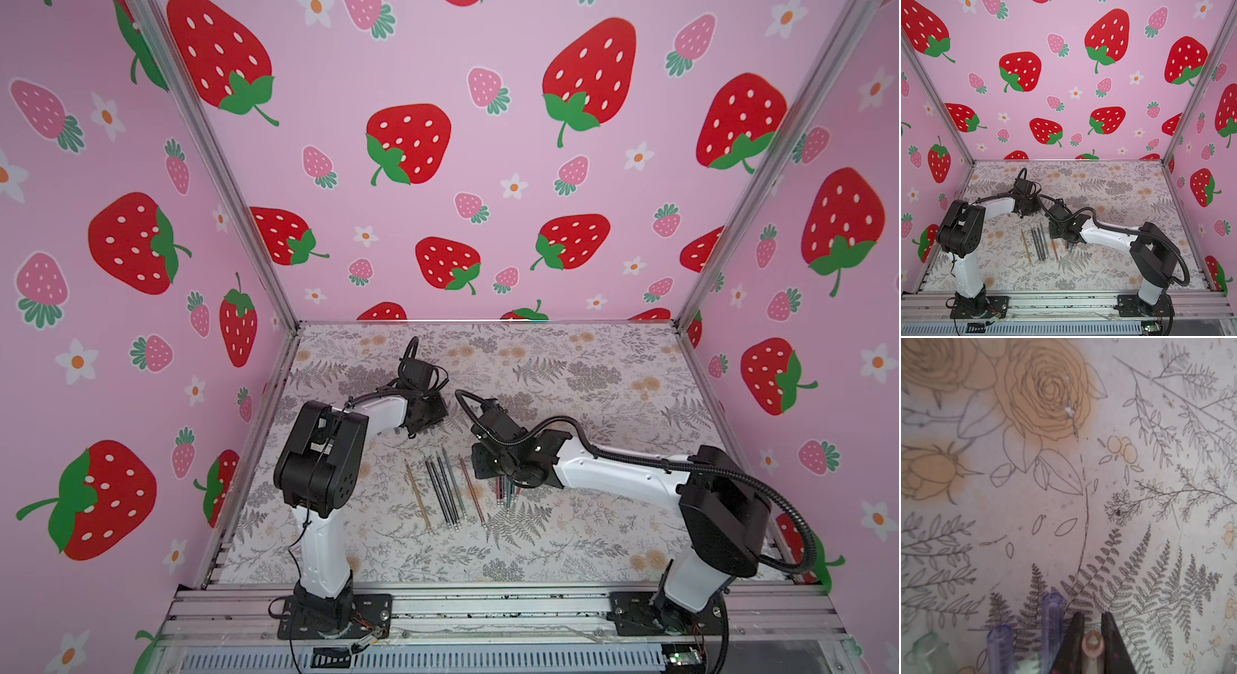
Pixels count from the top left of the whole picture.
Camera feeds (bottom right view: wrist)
the pink cover at pixel [1092, 642] camera range = 2.9 inches.
